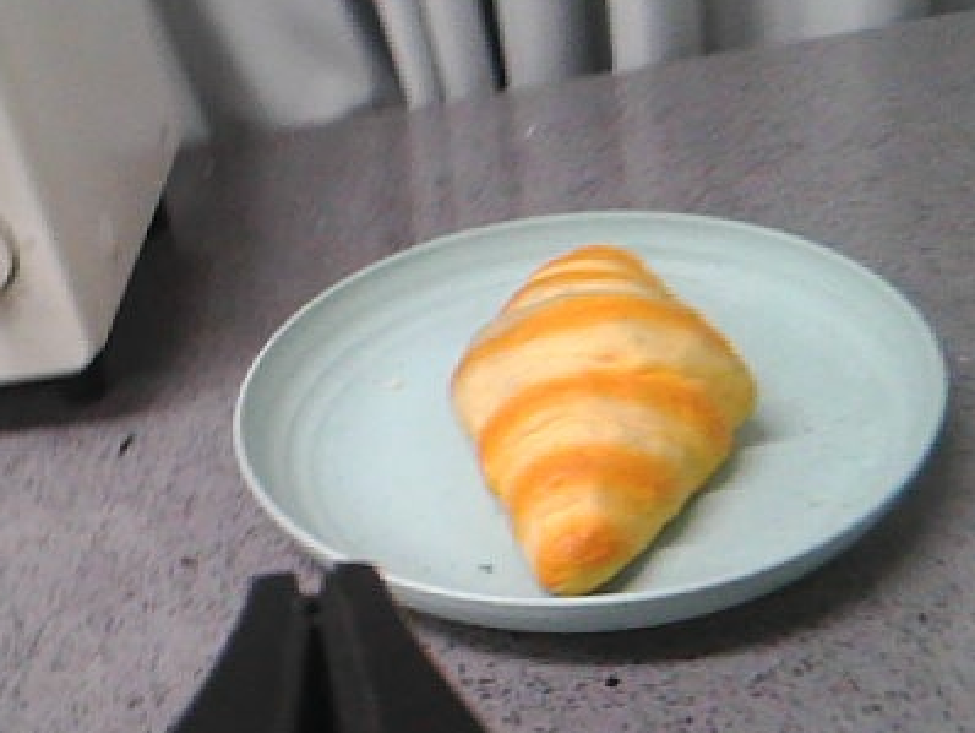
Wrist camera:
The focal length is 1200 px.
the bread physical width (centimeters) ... 7.5
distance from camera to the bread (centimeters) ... 31.3
